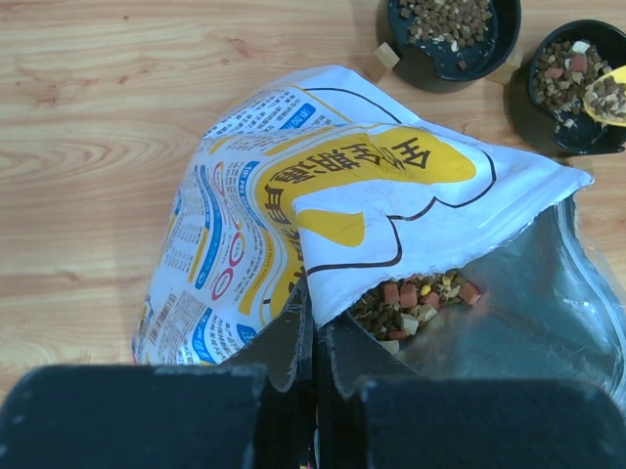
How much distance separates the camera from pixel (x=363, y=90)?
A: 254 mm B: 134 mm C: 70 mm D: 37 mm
A: 254 mm
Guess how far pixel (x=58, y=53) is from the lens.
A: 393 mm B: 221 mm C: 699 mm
A: 393 mm
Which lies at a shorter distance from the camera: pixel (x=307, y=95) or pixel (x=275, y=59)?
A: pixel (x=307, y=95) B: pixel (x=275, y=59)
A: pixel (x=307, y=95)
